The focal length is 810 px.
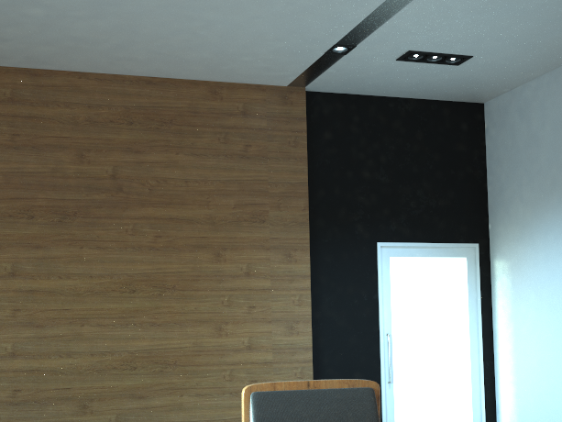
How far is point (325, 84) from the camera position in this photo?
831cm

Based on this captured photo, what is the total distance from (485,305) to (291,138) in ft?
9.13

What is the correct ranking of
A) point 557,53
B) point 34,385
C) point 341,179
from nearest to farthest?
point 34,385, point 557,53, point 341,179

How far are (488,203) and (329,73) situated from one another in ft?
7.90

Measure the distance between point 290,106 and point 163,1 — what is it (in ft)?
7.93

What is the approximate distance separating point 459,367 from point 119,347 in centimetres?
365

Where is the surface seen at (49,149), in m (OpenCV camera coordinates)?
(-2.13, -0.56, 7.42)

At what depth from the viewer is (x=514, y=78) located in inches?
328

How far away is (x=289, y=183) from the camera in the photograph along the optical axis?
8.16 metres

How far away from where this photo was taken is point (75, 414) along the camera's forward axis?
713 cm

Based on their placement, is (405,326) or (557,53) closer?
(557,53)

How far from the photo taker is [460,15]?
6636mm

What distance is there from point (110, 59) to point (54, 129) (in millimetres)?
835

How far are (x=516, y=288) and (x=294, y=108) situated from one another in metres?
2.93

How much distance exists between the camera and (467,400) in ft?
28.3

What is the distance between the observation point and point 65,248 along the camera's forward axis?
733 centimetres

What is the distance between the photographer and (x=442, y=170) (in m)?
8.88

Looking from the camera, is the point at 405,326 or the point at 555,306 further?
the point at 405,326

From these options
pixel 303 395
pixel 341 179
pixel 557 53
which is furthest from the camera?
pixel 341 179

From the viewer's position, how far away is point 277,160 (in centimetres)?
816

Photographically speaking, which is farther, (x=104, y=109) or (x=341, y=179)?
(x=341, y=179)

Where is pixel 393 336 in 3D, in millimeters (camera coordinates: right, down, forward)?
(1171, 1302, 8437)

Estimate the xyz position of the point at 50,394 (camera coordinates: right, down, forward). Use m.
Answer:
(-2.07, 1.64, 7.09)
